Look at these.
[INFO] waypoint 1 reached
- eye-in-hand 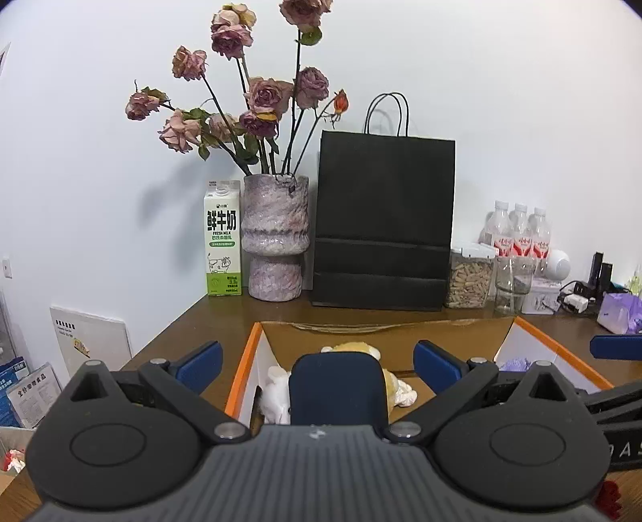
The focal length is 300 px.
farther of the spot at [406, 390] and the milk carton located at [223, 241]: The milk carton located at [223, 241].
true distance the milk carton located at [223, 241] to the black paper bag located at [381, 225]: 0.307 m.
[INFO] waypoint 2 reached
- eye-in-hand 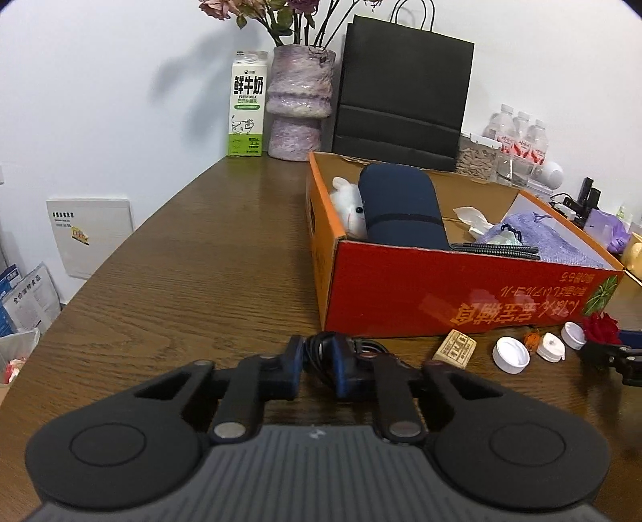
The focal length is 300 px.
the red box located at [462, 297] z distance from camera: 0.176 m.
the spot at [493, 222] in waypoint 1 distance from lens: 0.591 m.
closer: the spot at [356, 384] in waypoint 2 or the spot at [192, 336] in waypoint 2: The spot at [356, 384] in waypoint 2.
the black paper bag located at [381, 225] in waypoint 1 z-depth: 0.532 m.
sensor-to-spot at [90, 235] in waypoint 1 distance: 0.701 m.
